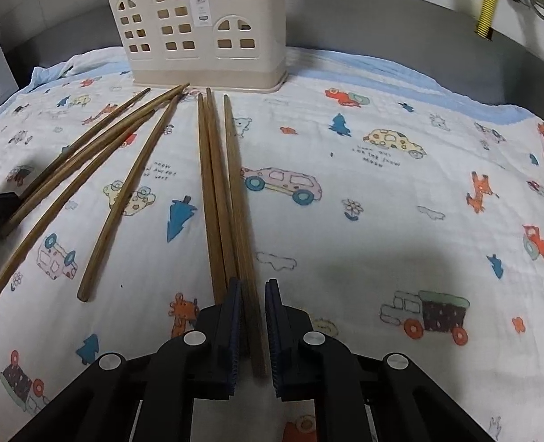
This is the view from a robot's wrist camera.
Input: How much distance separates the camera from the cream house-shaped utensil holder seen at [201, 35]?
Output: 214 mm
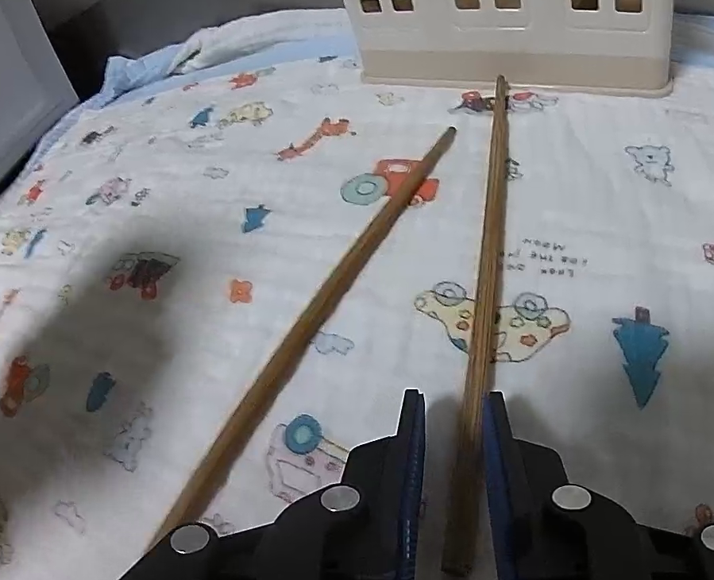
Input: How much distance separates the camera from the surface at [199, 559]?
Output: 67 mm
